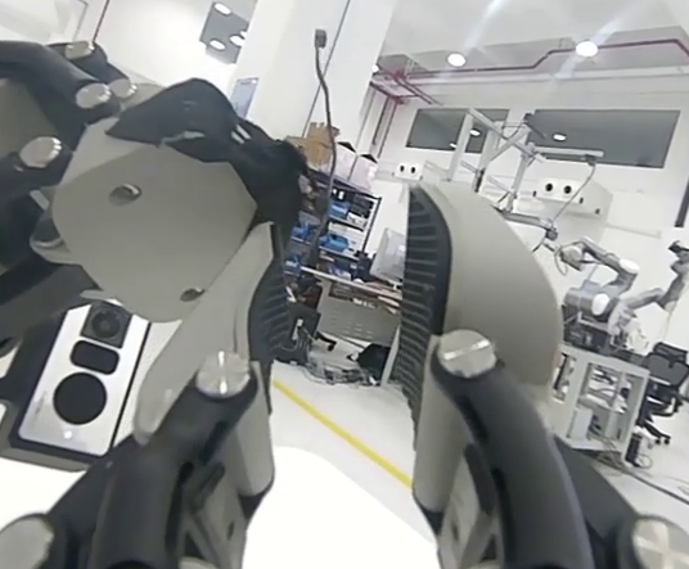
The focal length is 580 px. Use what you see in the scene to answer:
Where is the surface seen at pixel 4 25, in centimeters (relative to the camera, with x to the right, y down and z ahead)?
(-432.3, -333.7, 696.5)

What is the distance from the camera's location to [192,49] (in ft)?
24.18

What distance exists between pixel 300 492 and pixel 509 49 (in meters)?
7.27

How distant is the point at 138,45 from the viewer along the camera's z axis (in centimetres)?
724.5

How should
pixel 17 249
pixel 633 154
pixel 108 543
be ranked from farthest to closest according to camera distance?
pixel 633 154
pixel 17 249
pixel 108 543

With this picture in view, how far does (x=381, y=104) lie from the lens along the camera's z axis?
723.8 centimetres

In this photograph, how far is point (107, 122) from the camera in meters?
0.12

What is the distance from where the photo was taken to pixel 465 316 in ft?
0.31

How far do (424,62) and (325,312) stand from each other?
13.930ft

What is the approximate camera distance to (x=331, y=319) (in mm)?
4556

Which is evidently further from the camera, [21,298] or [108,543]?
[21,298]

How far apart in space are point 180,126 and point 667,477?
207.17 inches

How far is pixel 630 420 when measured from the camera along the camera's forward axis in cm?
438.9

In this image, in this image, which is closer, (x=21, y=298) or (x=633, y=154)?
(x=21, y=298)

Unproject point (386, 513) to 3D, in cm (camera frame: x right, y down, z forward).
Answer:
(5.1, 27.2, 73.1)

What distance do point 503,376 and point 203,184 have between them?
0.07 m

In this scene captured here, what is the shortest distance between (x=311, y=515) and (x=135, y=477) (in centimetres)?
63.5

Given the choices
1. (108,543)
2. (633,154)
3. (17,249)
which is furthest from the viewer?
(633,154)

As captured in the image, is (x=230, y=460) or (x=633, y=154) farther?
(x=633, y=154)

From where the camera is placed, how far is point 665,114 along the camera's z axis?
6670 mm

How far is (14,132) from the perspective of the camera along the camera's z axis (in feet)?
0.46

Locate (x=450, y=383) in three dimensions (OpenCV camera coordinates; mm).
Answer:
(15, 14, 85)

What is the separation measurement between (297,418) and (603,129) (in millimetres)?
5730
